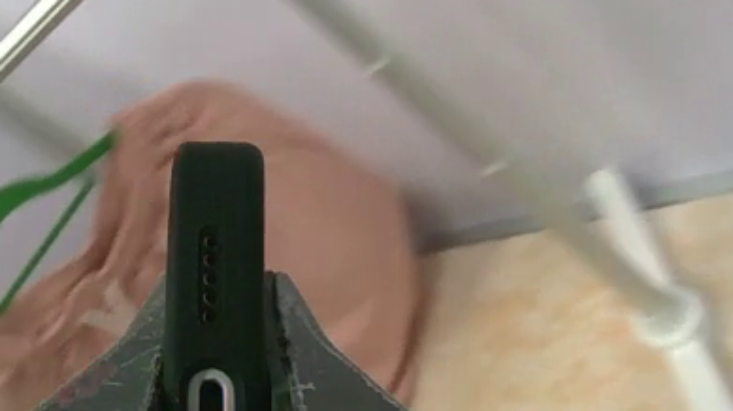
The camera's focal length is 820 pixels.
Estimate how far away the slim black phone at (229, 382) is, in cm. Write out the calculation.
True size ≈ 1.2 cm
Opposite edges: (165, 384), (270, 381)
Apparent size = √((270 - 165)² + (384 - 381)²) = 105 px
Depth = focal length · true size / apparent size = 820 · 1.2 / 105 = 9.4 cm
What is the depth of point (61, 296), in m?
0.711
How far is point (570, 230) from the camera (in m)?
0.581
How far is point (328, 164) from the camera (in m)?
0.742
